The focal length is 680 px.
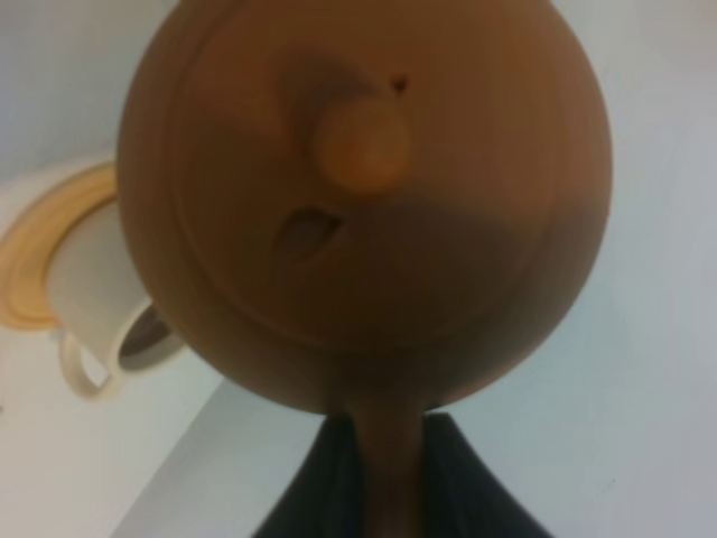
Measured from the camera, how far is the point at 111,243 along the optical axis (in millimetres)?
210

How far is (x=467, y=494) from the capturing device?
8.8 cm

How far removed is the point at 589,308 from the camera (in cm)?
37.9

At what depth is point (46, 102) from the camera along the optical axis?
182 mm

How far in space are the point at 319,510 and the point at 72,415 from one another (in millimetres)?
269

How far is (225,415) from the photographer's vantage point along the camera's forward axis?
455mm

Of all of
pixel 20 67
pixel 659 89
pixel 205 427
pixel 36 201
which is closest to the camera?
pixel 20 67

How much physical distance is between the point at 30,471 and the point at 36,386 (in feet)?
0.240

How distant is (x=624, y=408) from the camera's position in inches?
15.00

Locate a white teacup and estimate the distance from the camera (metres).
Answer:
(104, 300), 0.206 metres

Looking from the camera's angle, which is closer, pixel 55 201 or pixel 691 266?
pixel 55 201

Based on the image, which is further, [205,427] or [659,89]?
[205,427]

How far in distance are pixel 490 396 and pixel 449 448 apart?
1.044 ft

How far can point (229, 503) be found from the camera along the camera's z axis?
1.513 ft

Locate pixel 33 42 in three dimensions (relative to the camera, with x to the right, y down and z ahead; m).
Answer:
(-0.079, -0.055, 0.166)

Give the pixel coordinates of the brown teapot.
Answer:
[364, 202]

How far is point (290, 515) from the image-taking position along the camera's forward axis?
8.5 centimetres

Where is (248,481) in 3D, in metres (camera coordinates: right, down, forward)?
(-0.075, 0.139, 0.455)

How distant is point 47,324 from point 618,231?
0.281 m
